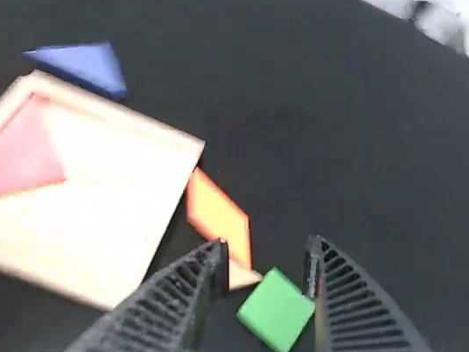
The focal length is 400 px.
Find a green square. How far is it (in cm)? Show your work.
Pixel: (276, 311)
Edges: (253, 291), (302, 332)
Span in pixels = √((302 − 253)² + (332 − 291)²) = 64 px
Actual span ≈ 3.7 cm
Depth = focal length × actual span / span in pixels = 400 × 3.7 / 64 = 23.1 cm
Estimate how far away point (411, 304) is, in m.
0.264
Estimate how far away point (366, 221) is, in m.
0.281
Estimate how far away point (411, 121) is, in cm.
33.9
